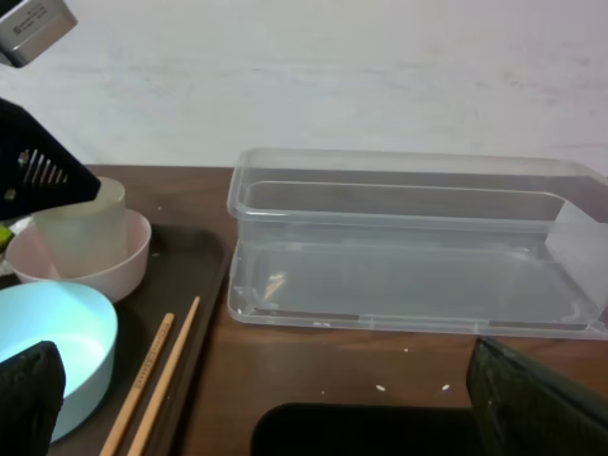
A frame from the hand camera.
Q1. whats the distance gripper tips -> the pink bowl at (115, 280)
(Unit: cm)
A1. approximately 25.7 centimetres

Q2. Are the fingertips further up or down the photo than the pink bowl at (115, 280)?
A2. down

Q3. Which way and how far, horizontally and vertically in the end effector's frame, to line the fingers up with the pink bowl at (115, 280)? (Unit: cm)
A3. 11.4 centimetres left; 10.4 centimetres down

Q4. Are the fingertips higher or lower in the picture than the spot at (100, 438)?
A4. higher

